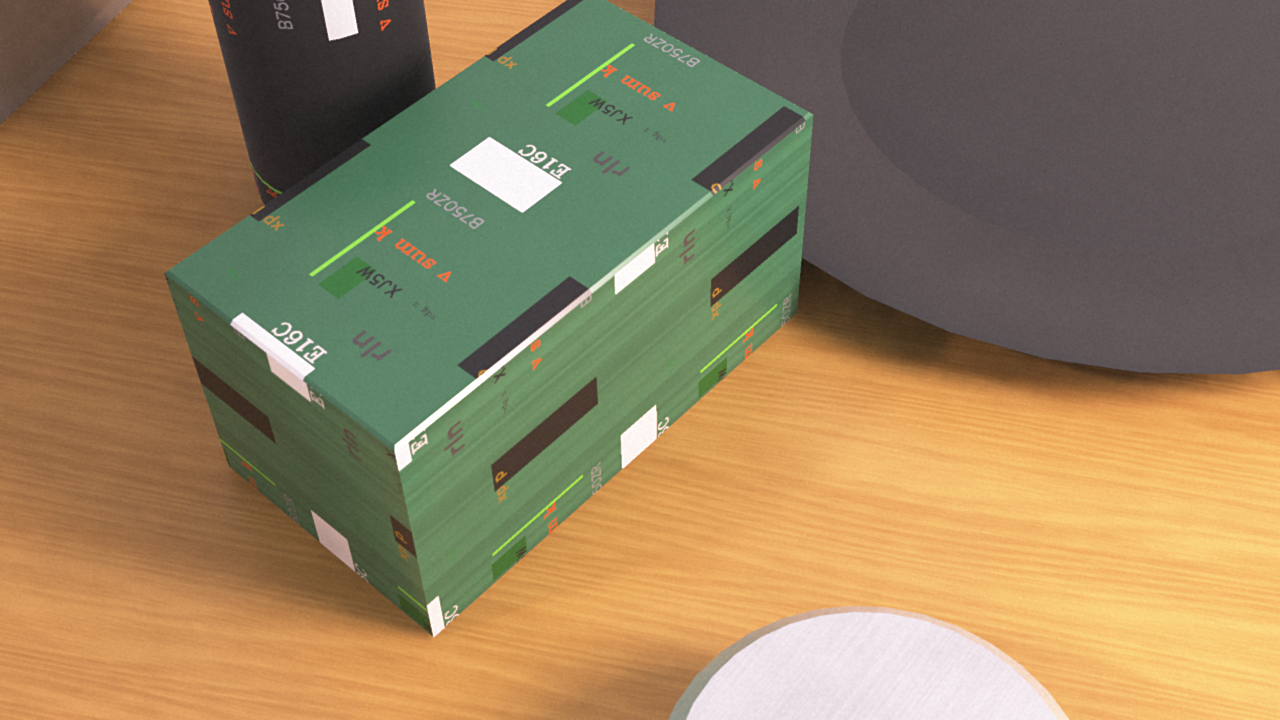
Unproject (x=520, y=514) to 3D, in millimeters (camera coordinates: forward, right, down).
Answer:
(375, -27, 35)

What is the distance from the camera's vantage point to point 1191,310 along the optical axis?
41.9 cm

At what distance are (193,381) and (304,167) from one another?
6.2cm

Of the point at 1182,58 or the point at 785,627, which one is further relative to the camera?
the point at 1182,58

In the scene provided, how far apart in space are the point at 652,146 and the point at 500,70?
45 millimetres

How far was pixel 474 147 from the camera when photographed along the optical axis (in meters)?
0.377

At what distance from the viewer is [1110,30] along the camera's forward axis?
0.505 meters

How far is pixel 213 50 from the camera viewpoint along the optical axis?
1.678ft

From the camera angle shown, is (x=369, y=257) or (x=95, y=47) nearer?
(x=369, y=257)

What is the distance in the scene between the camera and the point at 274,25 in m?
0.398

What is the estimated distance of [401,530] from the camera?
346mm

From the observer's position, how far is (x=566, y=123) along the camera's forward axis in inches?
15.05

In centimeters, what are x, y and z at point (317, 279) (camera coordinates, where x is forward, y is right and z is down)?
(35.1, -6.8, -1.7)

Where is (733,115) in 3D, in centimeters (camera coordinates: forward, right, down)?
(38.3, 2.2, -5.6)

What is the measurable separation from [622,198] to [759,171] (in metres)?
0.034

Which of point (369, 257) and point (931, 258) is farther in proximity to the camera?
point (931, 258)

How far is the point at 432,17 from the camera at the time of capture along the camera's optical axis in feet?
1.707

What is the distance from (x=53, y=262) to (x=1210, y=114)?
328 mm

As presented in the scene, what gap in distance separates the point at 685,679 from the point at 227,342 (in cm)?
12.3

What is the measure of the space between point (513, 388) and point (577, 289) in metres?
0.025

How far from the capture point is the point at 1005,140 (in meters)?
0.473

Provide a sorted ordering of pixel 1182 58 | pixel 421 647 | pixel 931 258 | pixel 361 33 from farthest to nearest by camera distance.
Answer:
pixel 1182 58 → pixel 931 258 → pixel 361 33 → pixel 421 647

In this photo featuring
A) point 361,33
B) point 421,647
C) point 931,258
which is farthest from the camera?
point 931,258
